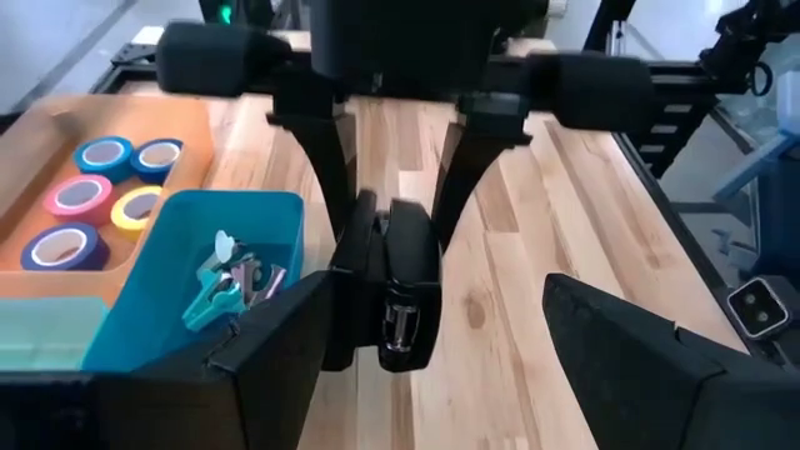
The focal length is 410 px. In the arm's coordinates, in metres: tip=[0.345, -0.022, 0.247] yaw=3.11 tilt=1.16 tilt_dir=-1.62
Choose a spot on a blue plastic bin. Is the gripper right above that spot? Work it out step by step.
Blue plastic bin: at (48, 325)
Spot straight below the gripper: (438, 307)
Offset right in the picture ≈ -0.294 m
Offset up in the picture ≈ 0.118 m (measured parallel to the ground, though from here the point appears below the landing spot)
Picture right, in the arm's axes = (cos(yaw), sin(yaw)) = (cos(3.11), sin(3.11)) = (-1.000, 0.032)
Picture up, in the arm's axes = (-sin(yaw), cos(yaw)) = (-0.032, -1.000)
Move = offset right × picture right + offset up × picture up = -0.294 × (-1.000, 0.032) + 0.118 × (-0.032, -1.000) = (0.290, -0.127) m
Goal = tip + move = (0.345, -0.022) + (0.290, -0.127) = (0.635, -0.149) m
Length of the move = √(0.290² + (-0.127)²) = 0.317 m
Lined up (within 0.02 m)? 0.317 ≥ 0.02, so no
